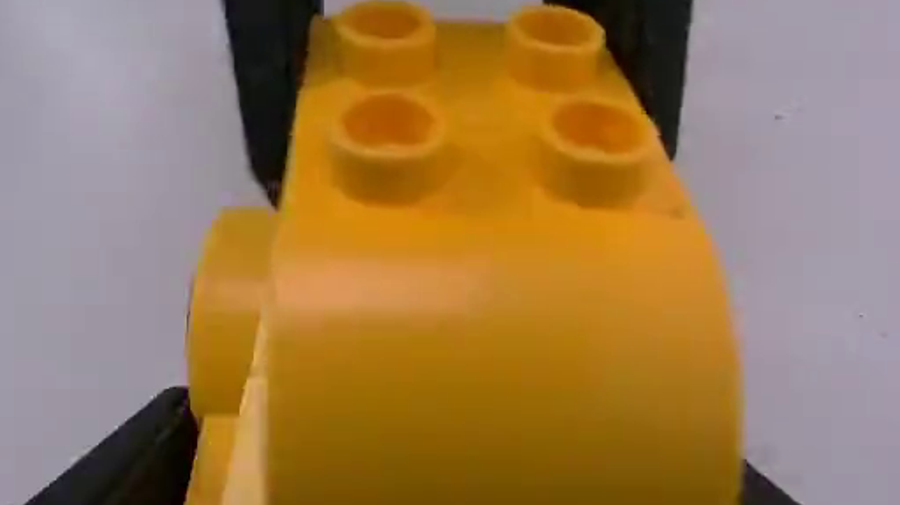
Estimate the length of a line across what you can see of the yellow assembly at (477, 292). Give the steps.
Real size ≈ 3.1 cm
Opposite edges: (265, 292), (728, 292)
Apparent size = 728 - 265 = 463 px
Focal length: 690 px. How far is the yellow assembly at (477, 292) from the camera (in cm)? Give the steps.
Depth = focal length * real size / apparent size = 690 * 3.1 / 463 = 4.6 cm
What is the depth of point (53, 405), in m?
0.110
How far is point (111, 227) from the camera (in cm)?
13.7
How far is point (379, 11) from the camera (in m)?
0.067
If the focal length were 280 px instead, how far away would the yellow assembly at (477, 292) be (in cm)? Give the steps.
Depth = focal length * real size / apparent size = 280 * 3.1 / 463 = 1.9 cm
